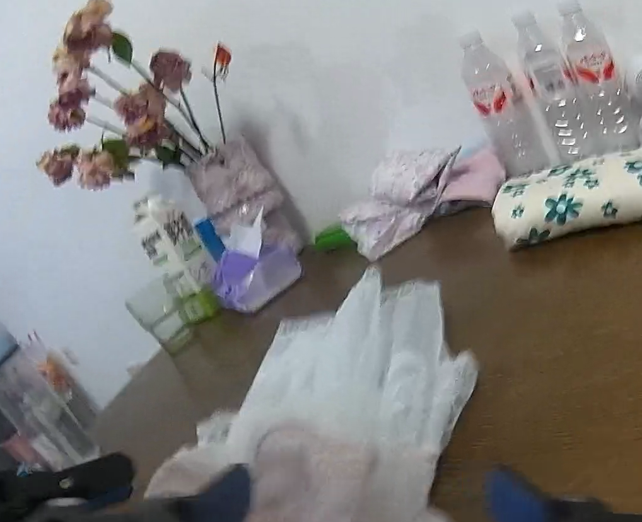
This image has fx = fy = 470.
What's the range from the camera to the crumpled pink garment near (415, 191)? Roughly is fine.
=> 24 in
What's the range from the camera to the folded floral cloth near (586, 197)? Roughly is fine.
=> 15 in
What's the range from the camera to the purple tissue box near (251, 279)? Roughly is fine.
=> 26 in
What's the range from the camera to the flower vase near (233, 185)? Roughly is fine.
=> 31 in
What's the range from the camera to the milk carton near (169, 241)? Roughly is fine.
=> 29 in
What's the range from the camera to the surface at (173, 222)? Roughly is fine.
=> 30 in
